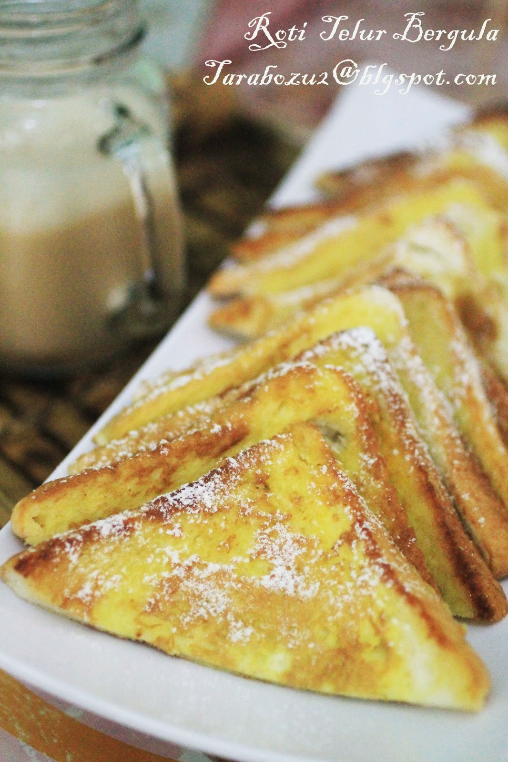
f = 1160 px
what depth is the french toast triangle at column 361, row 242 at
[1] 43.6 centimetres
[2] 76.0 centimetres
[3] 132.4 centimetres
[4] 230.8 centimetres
[1]

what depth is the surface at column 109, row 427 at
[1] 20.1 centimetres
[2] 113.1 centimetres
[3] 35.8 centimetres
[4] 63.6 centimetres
[3]

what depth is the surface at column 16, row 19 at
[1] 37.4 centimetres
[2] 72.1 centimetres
[1]

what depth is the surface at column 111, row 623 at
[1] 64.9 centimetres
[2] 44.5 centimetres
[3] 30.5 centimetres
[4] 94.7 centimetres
[3]

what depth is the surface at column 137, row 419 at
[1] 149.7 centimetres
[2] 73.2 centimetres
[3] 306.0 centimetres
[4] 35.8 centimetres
[4]

